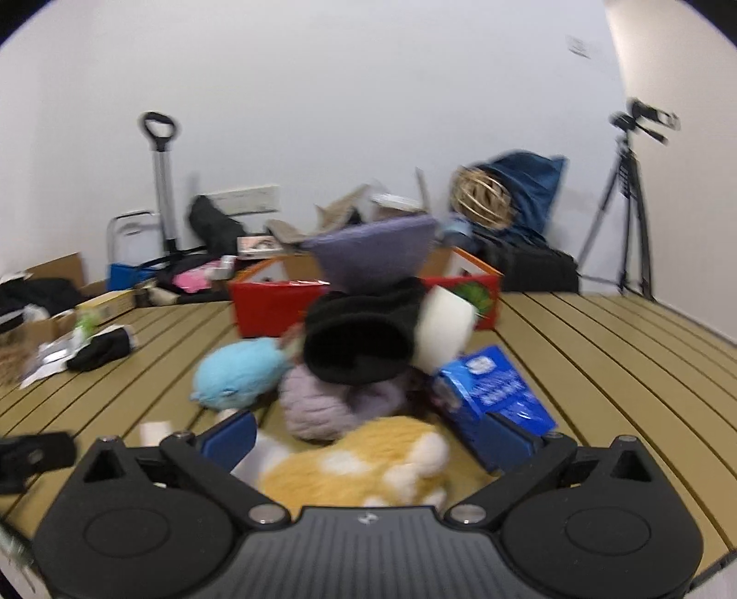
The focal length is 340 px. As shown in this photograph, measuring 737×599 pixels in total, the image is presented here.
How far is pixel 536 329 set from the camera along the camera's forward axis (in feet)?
1.349

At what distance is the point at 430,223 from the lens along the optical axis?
231mm

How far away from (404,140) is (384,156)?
88mm

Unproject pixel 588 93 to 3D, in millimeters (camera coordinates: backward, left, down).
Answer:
(-887, -857, -936)

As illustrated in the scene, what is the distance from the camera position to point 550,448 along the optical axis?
0.079m

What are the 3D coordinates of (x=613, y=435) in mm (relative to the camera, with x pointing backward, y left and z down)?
(-201, -183, 77)

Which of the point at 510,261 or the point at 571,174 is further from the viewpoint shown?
the point at 571,174

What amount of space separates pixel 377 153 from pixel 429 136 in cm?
18.5

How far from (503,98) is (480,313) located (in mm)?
1010

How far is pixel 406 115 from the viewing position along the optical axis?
967 mm

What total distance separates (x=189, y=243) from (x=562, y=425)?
123.6 cm

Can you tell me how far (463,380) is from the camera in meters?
0.203

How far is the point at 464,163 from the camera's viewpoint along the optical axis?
1.017 meters

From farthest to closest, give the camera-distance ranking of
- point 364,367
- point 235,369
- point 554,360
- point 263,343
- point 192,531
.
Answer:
point 554,360
point 263,343
point 235,369
point 364,367
point 192,531

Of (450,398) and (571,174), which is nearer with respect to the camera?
(450,398)

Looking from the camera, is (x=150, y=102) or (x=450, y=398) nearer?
(x=450, y=398)

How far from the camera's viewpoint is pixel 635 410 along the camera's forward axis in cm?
22.4

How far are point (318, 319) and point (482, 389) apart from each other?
0.118m

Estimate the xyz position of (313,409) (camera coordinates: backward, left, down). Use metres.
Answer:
(-0.208, 0.035, 0.048)

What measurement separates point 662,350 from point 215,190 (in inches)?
50.66

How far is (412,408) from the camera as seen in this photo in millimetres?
261

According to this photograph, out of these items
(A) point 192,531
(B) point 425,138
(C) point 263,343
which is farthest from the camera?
(B) point 425,138

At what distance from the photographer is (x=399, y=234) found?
0.233 meters
